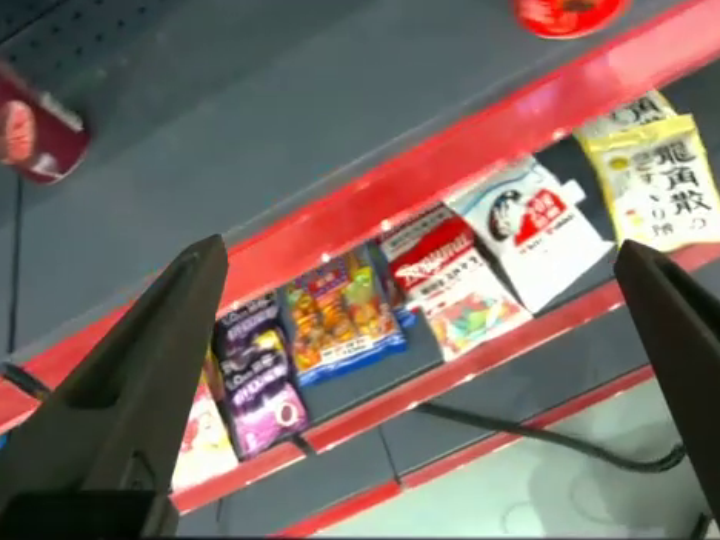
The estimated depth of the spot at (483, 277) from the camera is 66.3 cm.
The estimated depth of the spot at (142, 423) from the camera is 8.5 cm.
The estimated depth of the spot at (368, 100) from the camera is 33.7 cm.
